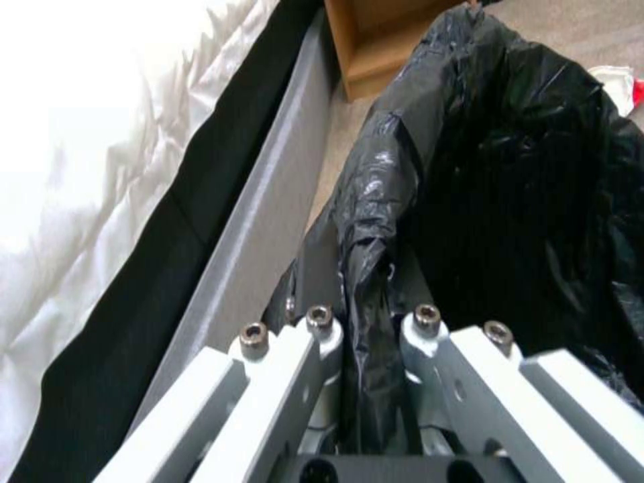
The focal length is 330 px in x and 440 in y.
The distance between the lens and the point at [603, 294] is 18.3cm.
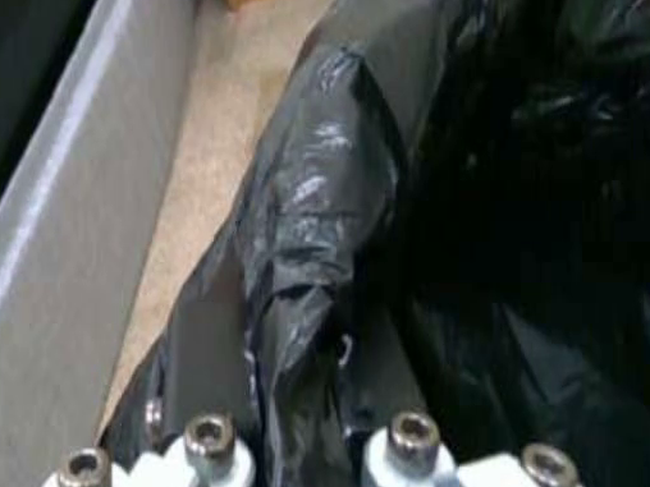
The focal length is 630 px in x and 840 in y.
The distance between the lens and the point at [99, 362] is 60.6cm.
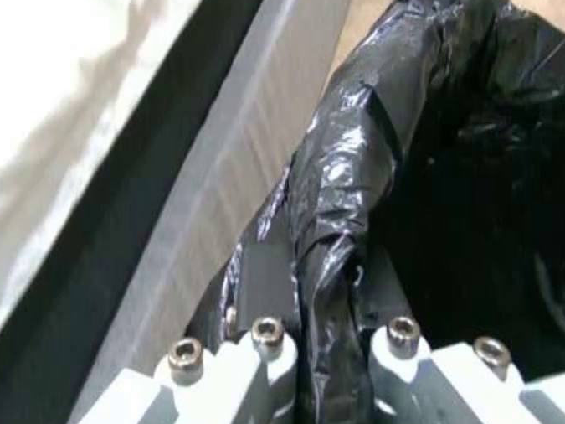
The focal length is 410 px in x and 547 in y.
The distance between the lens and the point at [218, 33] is 53.2cm.
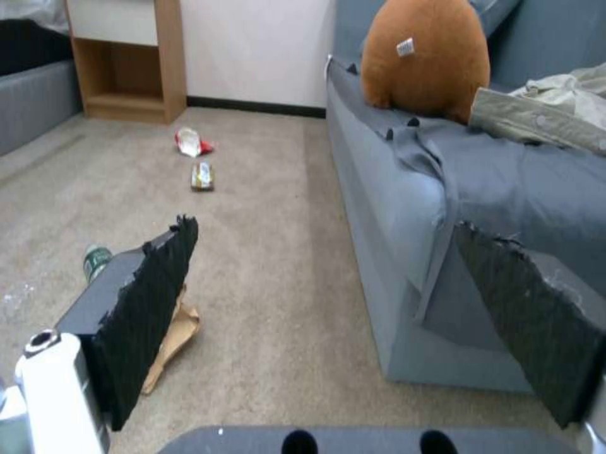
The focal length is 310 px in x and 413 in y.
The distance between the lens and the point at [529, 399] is 55.2cm.
